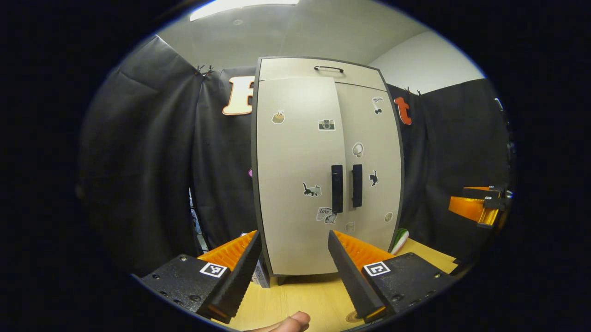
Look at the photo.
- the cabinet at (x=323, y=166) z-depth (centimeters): 39.9
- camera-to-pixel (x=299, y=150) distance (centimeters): 39.7
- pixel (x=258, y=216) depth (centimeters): 40.3
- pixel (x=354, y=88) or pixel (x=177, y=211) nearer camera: pixel (x=354, y=88)
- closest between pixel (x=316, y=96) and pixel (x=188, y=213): pixel (x=316, y=96)
